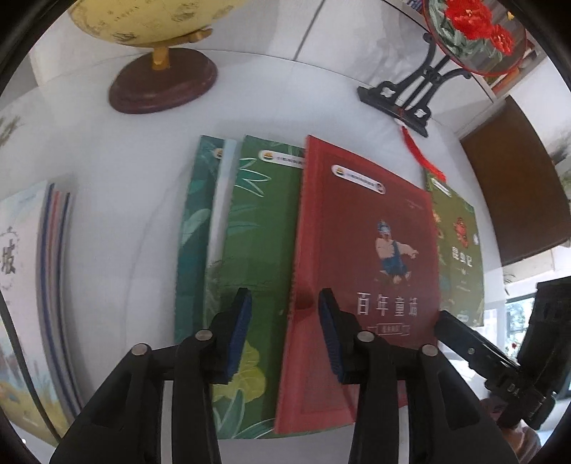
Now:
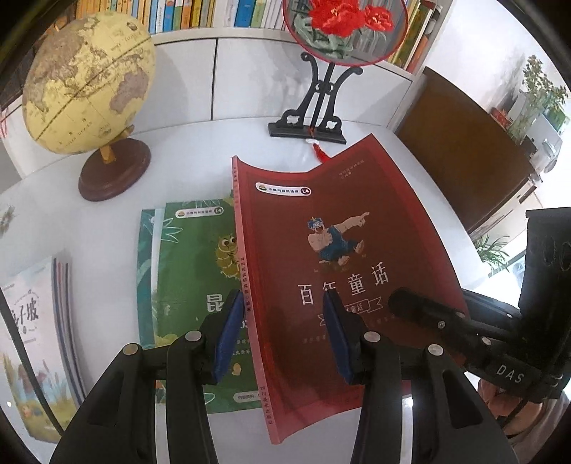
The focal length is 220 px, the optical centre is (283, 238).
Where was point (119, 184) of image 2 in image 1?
[171, 96]
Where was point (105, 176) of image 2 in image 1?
[153, 84]
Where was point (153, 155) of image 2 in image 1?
[219, 77]
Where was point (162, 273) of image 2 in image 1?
[230, 237]
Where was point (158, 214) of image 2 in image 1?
[230, 147]
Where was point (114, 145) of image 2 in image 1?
[174, 50]
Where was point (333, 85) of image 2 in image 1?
[439, 76]
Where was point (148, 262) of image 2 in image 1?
[206, 213]
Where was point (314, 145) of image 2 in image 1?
[402, 128]
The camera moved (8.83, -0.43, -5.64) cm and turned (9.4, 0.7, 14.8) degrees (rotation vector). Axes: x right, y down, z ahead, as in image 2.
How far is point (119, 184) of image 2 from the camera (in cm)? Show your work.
In image 1: (171, 96)
Lens distortion: too large to triangulate
Depth by eye ≈ 24.3 cm
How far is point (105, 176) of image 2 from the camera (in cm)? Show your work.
In image 1: (153, 84)
Lens distortion: too large to triangulate
Depth by eye ≈ 23.8 cm
